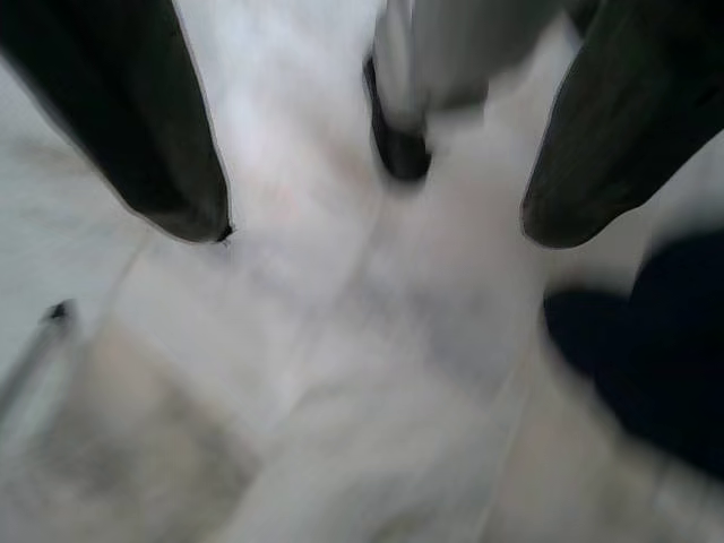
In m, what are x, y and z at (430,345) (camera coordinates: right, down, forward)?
(0.094, 0.095, 0.640)

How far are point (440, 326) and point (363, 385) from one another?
0.449ft

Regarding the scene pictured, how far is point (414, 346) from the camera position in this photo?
2.101ft

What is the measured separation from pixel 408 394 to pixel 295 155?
14.56 inches

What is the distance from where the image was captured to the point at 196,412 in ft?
2.157

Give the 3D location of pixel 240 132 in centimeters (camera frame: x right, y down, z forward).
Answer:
(-17.0, -20.1, 62.9)

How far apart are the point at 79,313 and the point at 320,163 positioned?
0.410 m

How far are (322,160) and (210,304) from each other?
258mm

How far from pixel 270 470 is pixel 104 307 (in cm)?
33.6

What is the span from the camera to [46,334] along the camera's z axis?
60.1 cm

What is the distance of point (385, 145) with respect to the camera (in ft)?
1.958

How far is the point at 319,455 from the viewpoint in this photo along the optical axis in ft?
2.143

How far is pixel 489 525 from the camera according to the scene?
2.194 feet

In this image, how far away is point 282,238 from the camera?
0.636 meters

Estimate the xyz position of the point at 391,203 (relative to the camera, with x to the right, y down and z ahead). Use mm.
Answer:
(40, -103, 629)

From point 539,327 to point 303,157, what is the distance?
0.403 meters

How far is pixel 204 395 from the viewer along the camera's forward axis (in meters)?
0.654

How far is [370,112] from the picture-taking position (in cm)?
62.0
